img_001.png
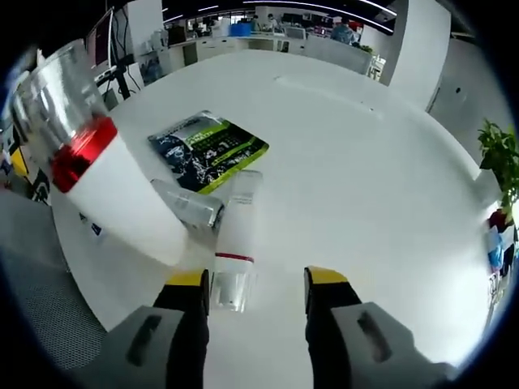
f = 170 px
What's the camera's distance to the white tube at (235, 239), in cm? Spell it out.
Twelve centimetres
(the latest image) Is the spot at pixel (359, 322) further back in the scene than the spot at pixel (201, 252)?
No
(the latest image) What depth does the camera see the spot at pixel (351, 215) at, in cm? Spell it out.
Sixteen centimetres
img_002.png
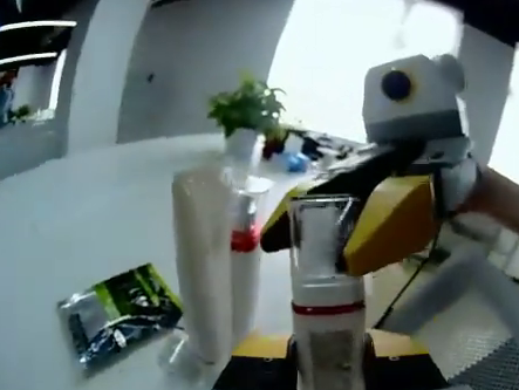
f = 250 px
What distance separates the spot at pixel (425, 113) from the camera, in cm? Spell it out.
Thirteen centimetres
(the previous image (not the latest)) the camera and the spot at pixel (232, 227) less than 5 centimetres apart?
No
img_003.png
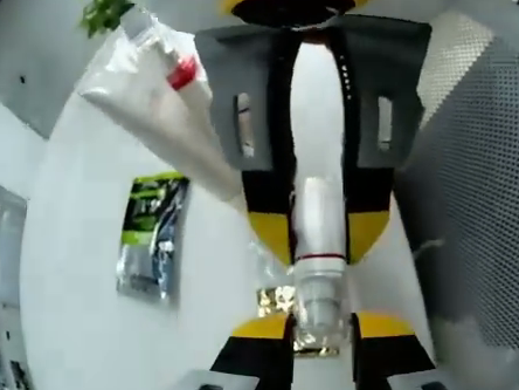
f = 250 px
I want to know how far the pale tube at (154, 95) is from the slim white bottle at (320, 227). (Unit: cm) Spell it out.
Twelve centimetres
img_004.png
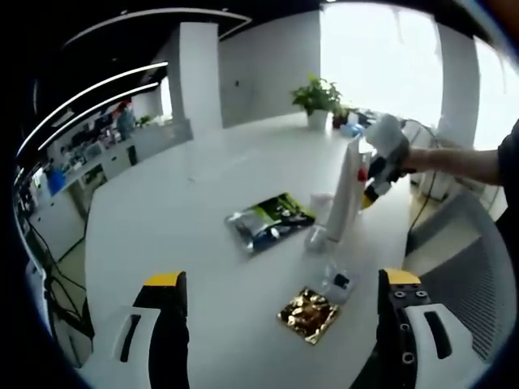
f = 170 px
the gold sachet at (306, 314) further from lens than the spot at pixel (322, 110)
No
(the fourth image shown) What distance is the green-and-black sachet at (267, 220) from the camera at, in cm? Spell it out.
Thirty-four centimetres
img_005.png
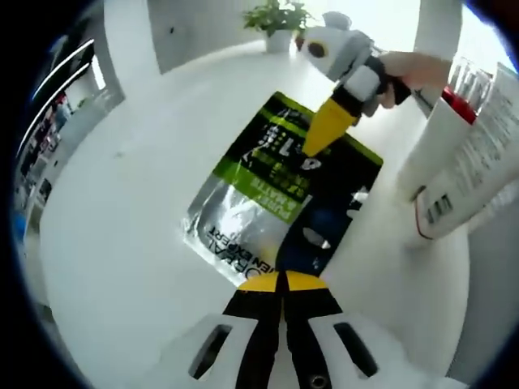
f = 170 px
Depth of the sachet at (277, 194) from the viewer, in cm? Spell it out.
Fifteen centimetres
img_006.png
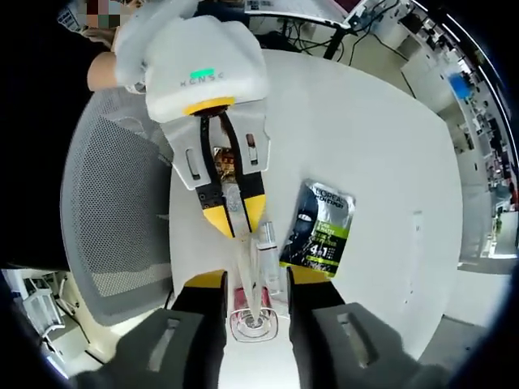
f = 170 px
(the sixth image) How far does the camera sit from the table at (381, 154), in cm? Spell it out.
Thirty-two centimetres
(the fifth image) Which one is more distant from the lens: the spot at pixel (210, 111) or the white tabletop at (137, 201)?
The spot at pixel (210, 111)
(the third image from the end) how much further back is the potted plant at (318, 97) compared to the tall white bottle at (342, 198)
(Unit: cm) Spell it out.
Sixty-nine centimetres
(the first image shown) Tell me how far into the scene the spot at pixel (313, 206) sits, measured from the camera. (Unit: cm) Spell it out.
Seventeen centimetres
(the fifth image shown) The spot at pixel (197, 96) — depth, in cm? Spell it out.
Thirty-one centimetres
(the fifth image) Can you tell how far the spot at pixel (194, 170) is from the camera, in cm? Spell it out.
Eighteen centimetres
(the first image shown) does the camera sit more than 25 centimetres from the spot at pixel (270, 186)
No
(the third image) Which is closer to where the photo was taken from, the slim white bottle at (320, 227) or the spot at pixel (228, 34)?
The spot at pixel (228, 34)
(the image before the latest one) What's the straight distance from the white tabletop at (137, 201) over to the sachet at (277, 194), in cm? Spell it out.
Seventeen centimetres
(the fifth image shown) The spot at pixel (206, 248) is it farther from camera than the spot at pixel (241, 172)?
No
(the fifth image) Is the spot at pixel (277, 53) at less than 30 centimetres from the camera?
No
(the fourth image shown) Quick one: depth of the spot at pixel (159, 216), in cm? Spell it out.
Thirty-six centimetres
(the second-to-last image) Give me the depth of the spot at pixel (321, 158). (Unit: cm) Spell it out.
Sixteen centimetres
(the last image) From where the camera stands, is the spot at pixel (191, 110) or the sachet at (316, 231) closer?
The spot at pixel (191, 110)
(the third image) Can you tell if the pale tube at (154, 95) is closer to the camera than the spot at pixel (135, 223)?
Yes
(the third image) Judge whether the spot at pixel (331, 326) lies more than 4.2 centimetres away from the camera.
Yes
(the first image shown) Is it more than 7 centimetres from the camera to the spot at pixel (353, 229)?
Yes
